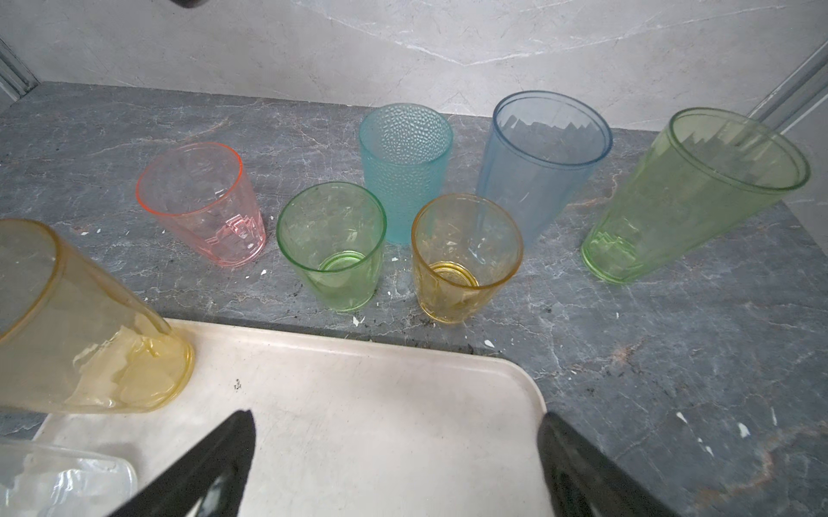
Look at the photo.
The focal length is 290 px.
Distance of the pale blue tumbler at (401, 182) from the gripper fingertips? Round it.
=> About 18 centimeters.
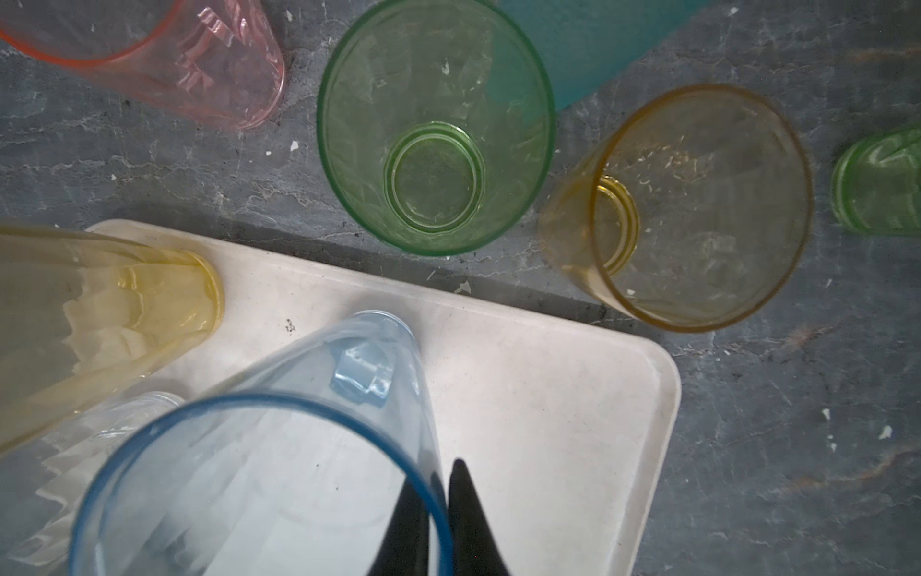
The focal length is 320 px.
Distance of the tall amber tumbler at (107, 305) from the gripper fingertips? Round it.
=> About 14 centimeters.
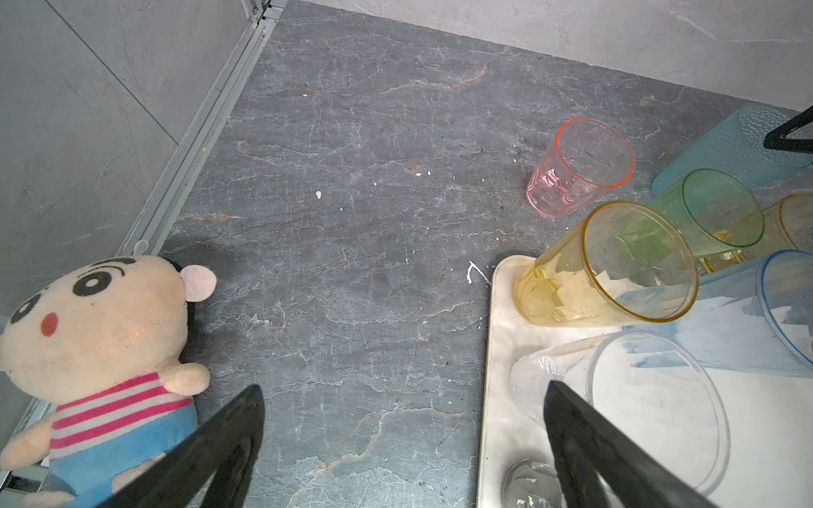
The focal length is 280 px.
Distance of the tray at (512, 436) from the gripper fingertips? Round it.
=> About 24 centimeters.
